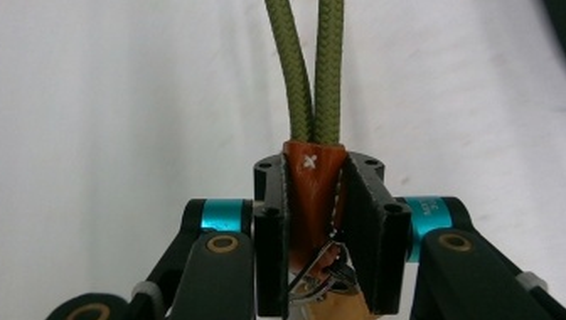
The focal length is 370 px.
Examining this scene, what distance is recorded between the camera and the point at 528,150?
17.5 centimetres

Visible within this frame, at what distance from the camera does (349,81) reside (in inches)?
7.17

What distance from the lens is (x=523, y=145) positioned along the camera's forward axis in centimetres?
17.6

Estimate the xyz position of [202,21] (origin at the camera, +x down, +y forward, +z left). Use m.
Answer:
(-0.071, 0.189, 0.041)

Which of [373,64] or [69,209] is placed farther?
[373,64]

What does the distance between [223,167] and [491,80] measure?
0.459 ft

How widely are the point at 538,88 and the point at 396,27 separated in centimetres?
7.7

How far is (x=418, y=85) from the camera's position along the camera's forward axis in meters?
0.183

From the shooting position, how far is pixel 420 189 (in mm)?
168

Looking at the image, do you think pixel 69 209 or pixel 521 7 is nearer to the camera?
pixel 69 209

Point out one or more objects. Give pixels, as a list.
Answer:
- teal sleeve [428,214]

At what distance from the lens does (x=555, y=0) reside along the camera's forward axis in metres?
0.177

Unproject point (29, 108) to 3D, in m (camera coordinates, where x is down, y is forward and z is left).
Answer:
(-0.025, 0.174, 0.122)

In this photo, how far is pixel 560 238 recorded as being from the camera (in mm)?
164

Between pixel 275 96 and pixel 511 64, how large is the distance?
0.121 m

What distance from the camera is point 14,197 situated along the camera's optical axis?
16.4 centimetres

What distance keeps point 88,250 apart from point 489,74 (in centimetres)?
20.9
